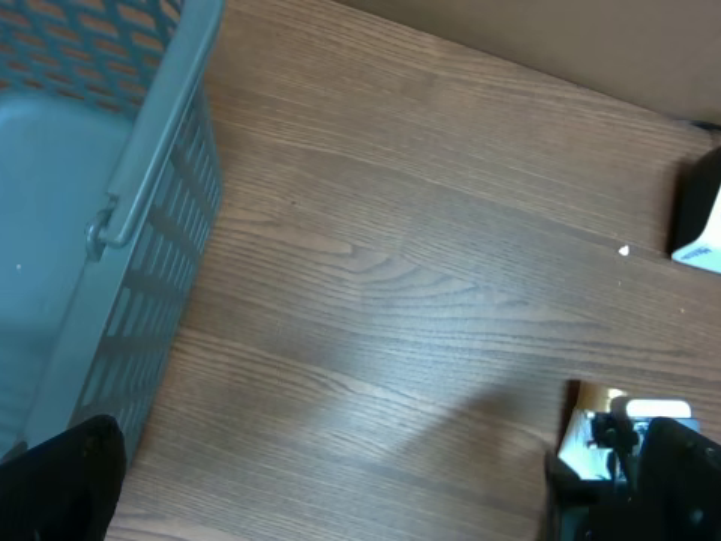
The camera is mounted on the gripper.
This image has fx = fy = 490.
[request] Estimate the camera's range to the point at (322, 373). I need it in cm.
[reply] It's 46.8 cm away.
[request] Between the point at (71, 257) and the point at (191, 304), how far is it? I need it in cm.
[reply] I get 11.9 cm.
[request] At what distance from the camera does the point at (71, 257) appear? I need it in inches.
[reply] Around 18.2 in.
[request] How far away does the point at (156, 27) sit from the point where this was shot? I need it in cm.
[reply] Roughly 32.0 cm from the viewpoint.
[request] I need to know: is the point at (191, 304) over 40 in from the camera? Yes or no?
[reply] no
